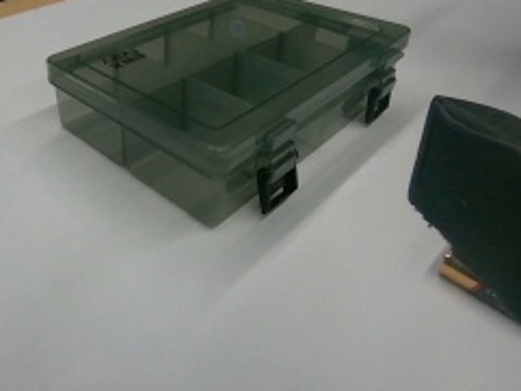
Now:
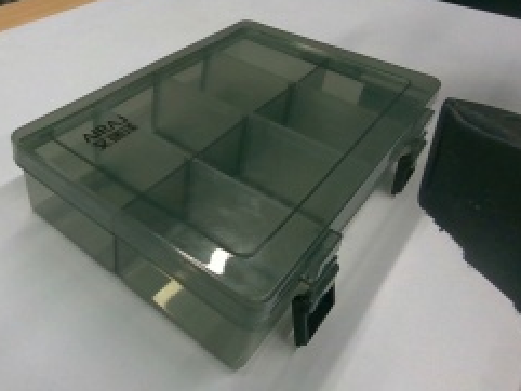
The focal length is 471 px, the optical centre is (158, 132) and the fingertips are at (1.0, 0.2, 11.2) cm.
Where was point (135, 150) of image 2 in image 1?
[143, 70]
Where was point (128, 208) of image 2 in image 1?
[135, 103]
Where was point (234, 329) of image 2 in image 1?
[205, 182]
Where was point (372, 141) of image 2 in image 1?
[335, 68]
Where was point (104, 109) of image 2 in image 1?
[123, 46]
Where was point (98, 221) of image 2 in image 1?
[109, 115]
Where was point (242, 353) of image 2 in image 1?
[215, 210]
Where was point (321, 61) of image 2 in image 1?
[310, 19]
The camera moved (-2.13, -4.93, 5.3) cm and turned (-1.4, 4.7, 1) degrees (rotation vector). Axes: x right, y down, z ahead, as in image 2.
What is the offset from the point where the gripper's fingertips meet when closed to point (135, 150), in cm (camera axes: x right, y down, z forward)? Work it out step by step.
In image 1: (143, 70)
Lens distortion: small
Corrected for the turn = (143, 70) rotated by (1.4, -4.7, -1) degrees = (103, 58)
Shift in y = 58 - 150 = -92 px
Pixels from centre = 58 - 132 = -74 px
Depth = (focal length * move down - pixels from centre * move ahead) / shift = (471 * (-4.93) - (-74) * 5.3) / (-92) = (-2322.03 - (-392.2)) / (-92) = -1929.83 / (-92) = 21.0 cm
Right of the camera = (x - centre x) * depth / focal length = (135 - 158) * 21.0 / 471 = -1.0 cm
Down from the camera = (y - centre y) * depth / focal length = (150 - 132) * 21.0 / 471 = 0.8 cm
From the fingertips = (right, down, depth) - fingertips = (-1.0, 0.8, 21.0) - (1.0, 0.2, 11.2) = (-2.0, 0.6, 9.8) cm
If I closed now, would that point be between the fingertips? no
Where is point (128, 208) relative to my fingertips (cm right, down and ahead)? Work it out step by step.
In image 1: (135, 103)
Lens distortion: small
Corrected for the turn = (135, 103) rotated by (1.4, -4.7, -1) degrees = (95, 92)
Shift in y = 92 - 208 = -116 px
Pixels from centre = 92 - 132 = -40 px
Depth = (focal length * move down - pixels from centre * move ahead) / shift = (471 * (-4.93) - (-40) * 5.3) / (-116) = (-2322.03 - (-212)) / (-116) = -2110.03 / (-116) = 18.2 cm
Right of the camera = (x - centre x) * depth / focal length = (128 - 158) * 18.2 / 471 = -1.2 cm
Down from the camera = (y - centre y) * depth / focal length = (208 - 132) * 18.2 / 471 = 2.9 cm
From the fingertips = (right, down, depth) - fingertips = (-1.2, 2.9, 18.2) - (1.0, 0.2, 11.2) = (-2.2, 2.7, 7.0) cm
If I closed now, would that point be between the fingertips? no
